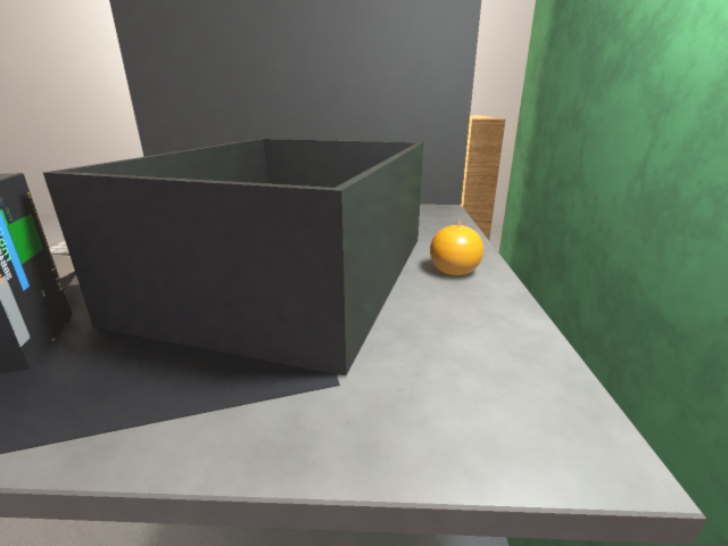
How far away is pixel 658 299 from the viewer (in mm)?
438

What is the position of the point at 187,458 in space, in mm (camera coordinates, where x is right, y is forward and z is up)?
(-125, 276, -132)

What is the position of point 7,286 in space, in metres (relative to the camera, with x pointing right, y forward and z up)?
(-0.319, 0.348, -0.012)

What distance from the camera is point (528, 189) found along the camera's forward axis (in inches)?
32.46

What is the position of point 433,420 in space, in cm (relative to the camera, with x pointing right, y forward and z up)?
(5.6, 30.9, -11.7)

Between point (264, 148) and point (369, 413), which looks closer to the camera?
point (369, 413)

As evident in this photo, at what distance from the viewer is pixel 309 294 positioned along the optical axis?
0.333 m

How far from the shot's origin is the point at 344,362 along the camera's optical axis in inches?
13.84

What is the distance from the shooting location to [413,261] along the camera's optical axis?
620 millimetres

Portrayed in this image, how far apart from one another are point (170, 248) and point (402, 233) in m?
0.300

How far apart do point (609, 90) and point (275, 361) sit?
0.565m

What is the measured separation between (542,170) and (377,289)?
51.0 centimetres

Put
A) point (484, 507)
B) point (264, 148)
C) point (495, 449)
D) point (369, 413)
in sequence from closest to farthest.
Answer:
point (484, 507), point (495, 449), point (369, 413), point (264, 148)

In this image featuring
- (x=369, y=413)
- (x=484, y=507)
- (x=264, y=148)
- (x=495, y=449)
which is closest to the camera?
(x=484, y=507)

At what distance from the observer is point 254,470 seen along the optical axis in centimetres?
26.7

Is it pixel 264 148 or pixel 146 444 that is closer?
pixel 146 444

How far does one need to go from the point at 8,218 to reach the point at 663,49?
0.697 metres

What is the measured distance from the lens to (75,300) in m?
0.494

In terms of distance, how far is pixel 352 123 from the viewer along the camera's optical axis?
0.943m

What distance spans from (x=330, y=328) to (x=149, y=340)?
0.210 metres

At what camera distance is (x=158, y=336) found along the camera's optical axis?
41.0 cm

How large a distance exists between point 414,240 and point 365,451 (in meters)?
0.436
